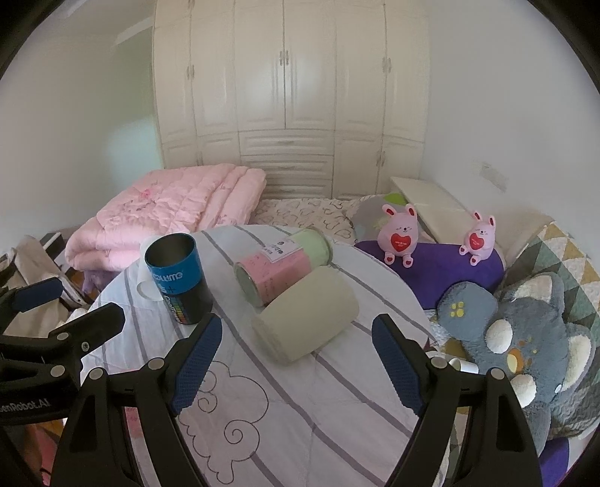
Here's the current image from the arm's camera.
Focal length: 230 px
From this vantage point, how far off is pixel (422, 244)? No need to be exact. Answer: ~63 cm
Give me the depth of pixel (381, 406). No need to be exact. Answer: ~19 cm
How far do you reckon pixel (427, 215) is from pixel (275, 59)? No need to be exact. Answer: ~157 cm
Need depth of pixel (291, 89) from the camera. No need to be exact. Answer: ~145 cm
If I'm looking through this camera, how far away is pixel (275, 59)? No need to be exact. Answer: ~129 cm
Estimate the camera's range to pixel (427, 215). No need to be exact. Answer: ~105 cm
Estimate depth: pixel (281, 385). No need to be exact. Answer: ~22 cm
